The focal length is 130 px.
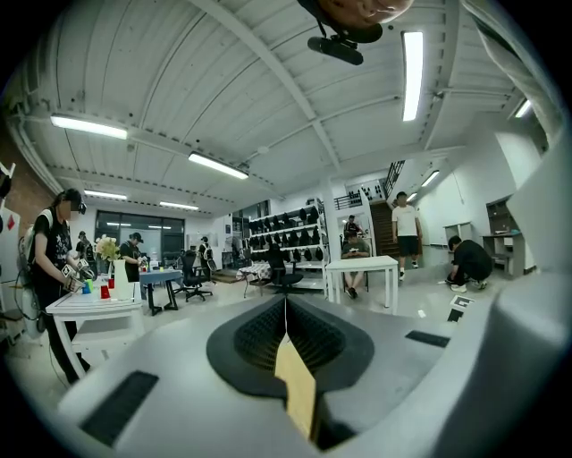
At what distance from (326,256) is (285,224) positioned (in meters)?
1.19

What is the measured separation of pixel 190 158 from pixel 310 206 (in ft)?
7.86

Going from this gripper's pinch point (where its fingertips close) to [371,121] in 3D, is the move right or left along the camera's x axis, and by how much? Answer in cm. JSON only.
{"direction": "right", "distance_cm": 146.7}

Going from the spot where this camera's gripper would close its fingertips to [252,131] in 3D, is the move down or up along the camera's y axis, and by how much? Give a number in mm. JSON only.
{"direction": "up", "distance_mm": 1668}

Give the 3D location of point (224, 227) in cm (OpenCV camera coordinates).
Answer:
(-261.5, -6.5, 560.3)

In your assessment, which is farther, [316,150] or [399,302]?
[316,150]

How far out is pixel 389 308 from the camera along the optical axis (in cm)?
154.6

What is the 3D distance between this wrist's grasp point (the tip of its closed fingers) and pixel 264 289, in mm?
3494

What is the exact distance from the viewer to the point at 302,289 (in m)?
2.98

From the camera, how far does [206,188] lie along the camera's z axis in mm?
3565

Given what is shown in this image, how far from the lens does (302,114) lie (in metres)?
1.66

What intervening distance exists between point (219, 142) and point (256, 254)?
107.77 inches

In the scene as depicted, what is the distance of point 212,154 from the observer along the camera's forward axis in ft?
7.49

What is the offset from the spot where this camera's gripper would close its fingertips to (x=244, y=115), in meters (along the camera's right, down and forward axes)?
(-0.596, -1.713, 1.477)

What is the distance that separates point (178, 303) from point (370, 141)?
531.0cm

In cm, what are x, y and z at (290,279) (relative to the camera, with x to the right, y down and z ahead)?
(11.8, 96.4, 248.2)

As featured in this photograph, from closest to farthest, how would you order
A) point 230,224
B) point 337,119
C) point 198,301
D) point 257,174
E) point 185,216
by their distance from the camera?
1. point 337,119
2. point 198,301
3. point 257,174
4. point 185,216
5. point 230,224

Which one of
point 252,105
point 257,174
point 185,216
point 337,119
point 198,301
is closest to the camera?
point 252,105

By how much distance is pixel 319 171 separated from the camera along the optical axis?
329.5 cm

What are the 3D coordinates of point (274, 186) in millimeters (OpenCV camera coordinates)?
(-301, -1300, 3989)

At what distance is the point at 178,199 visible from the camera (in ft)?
12.48

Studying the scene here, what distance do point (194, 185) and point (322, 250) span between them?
374.6cm

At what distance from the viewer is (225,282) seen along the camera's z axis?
426.4 cm

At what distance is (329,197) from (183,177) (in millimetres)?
3680

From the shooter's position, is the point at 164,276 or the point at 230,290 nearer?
the point at 164,276

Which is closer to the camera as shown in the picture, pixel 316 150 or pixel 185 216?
pixel 316 150

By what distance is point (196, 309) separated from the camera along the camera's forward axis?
6.890 ft
